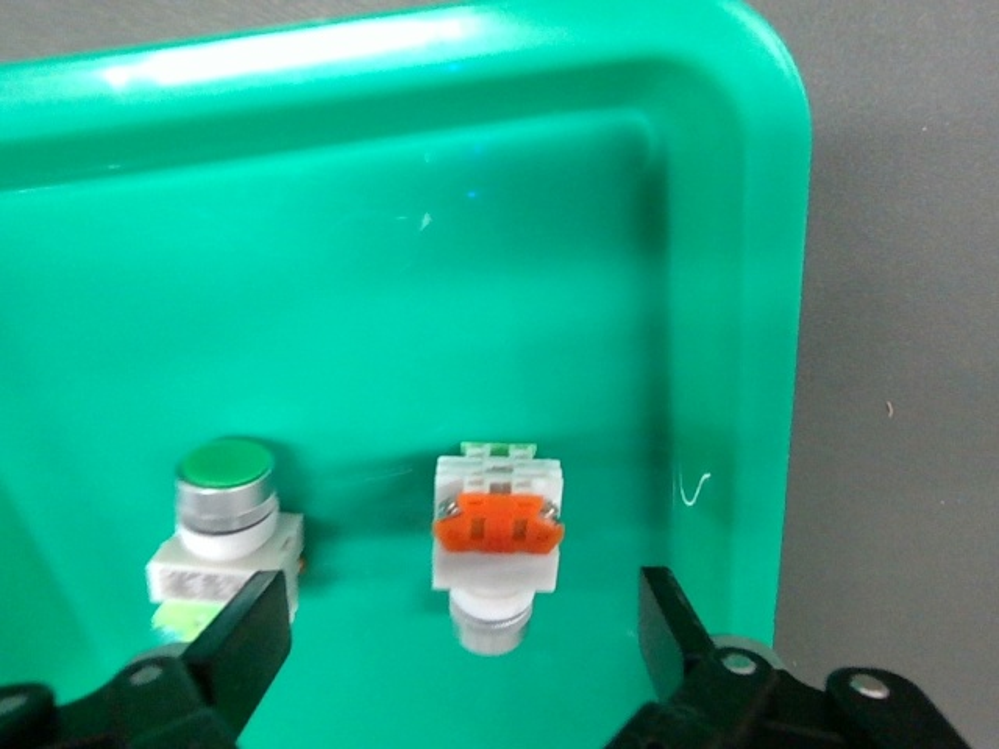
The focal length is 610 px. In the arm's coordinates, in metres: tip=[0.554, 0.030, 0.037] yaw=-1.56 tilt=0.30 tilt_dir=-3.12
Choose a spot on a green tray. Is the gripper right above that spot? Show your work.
Green tray: pixel (366, 245)
Spot straight below the gripper: (469, 565)
Gap right in the picture ≈ -0.026 m
Gap up in the picture ≈ 0.092 m
Picture right, in the arm's axes = (cos(yaw), sin(yaw)) = (cos(-1.56), sin(-1.56)) = (0.011, -1.000)
Picture up, in the arm's axes = (-sin(yaw), cos(yaw)) = (1.000, 0.011)
Move = gap right * picture right + gap up * picture up = -0.026 * (0.011, -1.000) + 0.092 * (1.000, 0.011) = (0.092, 0.027) m
Target = tip + move = (0.554, 0.030) + (0.092, 0.027) = (0.646, 0.057) m
Length of the move = sqrt(0.092^2 + 0.027^2) = 0.096 m
Lined up (within 0.02 m)? 0.096 >= 0.02, so no
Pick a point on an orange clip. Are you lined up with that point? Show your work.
Orange clip: pixel (497, 523)
Spot straight below the gripper: (469, 565)
Gap right in the picture ≈ 0.009 m
Gap up in the picture ≈ 0.015 m
Picture right, in the arm's axes = (cos(yaw), sin(yaw)) = (cos(-1.56), sin(-1.56)) = (0.011, -1.000)
Picture up, in the arm's axes = (-sin(yaw), cos(yaw)) = (1.000, 0.011)
Move = gap right * picture right + gap up * picture up = 0.009 * (0.011, -1.000) + 0.015 * (1.000, 0.011) = (0.015, -0.009) m
Target = tip + move = (0.554, 0.030) + (0.015, -0.009) = (0.569, 0.021) m
Length of the move = sqrt(0.015^2 + (-0.009)^2) = 0.017 m
Lined up (within 0.02 m)? 0.017 < 0.02, so yes
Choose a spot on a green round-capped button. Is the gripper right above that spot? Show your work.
Green round-capped button: pixel (223, 464)
Spot straight below the gripper: (469, 565)
Gap right in the picture ≈ -0.074 m
Gap up in the picture ≈ 0.029 m
Picture right, in the arm's axes = (cos(yaw), sin(yaw)) = (cos(-1.56), sin(-1.56)) = (0.011, -1.000)
Picture up, in the arm's axes = (-sin(yaw), cos(yaw)) = (1.000, 0.011)
Move = gap right * picture right + gap up * picture up = -0.074 * (0.011, -1.000) + 0.029 * (1.000, 0.011) = (0.028, 0.074) m
Target = tip + move = (0.554, 0.030) + (0.028, 0.074) = (0.582, 0.104) m
Length of the move = sqrt(0.028^2 + 0.074^2) = 0.079 m
Lined up (within 0.02 m)? 0.079 >= 0.02, so no
